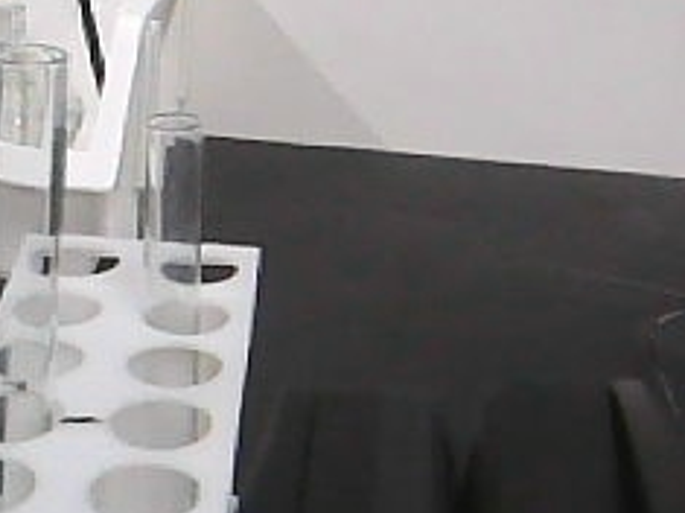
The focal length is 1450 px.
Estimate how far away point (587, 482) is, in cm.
10.0
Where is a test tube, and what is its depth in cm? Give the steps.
Location: (24, 109)
Endpoints: (10, 442), (27, 46)
Apparent size = sqrt((27 - 10)**2 + (442 - 46)**2) = 396 px
Actual size ~ 8.8 cm
Depth = focal length * actual size / apparent size = 1450 * 8.8 / 396 = 32.2 cm
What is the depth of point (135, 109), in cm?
62.0
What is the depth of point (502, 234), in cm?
73.2
